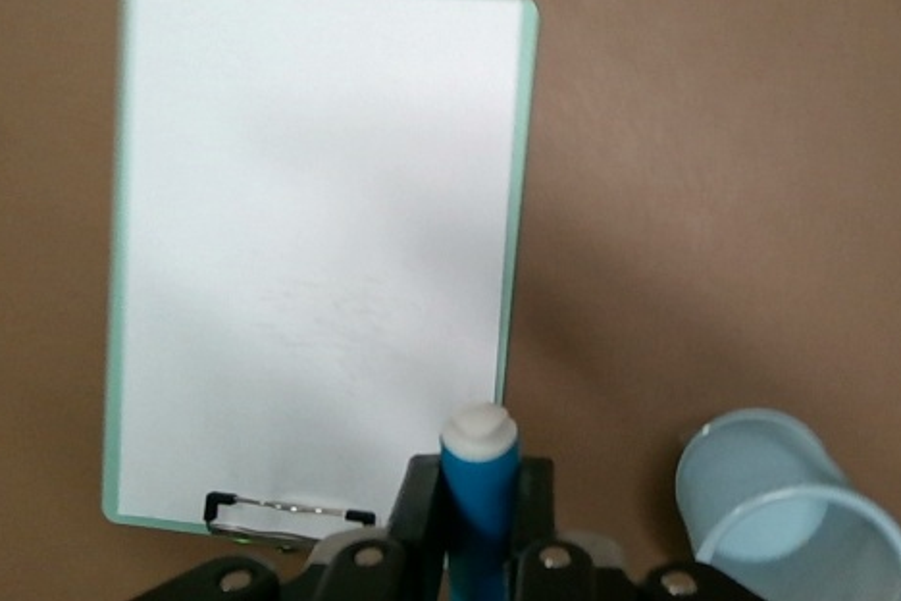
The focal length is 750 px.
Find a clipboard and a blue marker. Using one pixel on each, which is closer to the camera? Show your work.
Clipboard: pixel (322, 145), depth ≈ 39.6 cm
Blue marker: pixel (480, 447), depth ≈ 14.6 cm
Depths: 14.6 < 39.6
Closer: blue marker
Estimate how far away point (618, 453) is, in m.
0.398
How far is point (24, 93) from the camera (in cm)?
40.7
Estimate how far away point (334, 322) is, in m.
0.402
